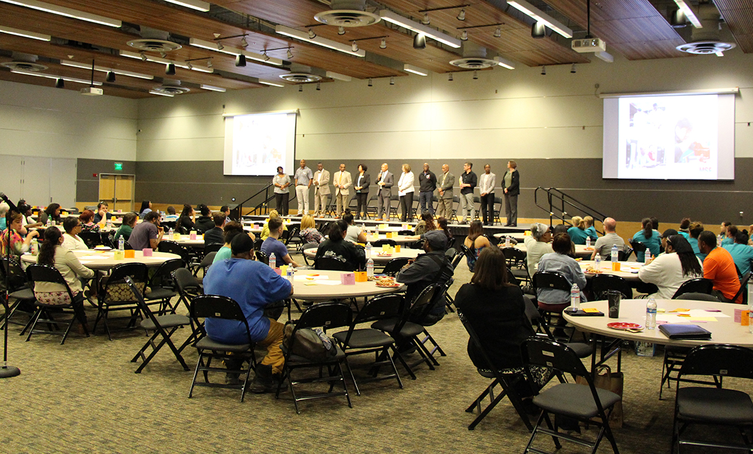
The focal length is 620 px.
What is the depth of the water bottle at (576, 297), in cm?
445.3
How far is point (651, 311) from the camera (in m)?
3.826
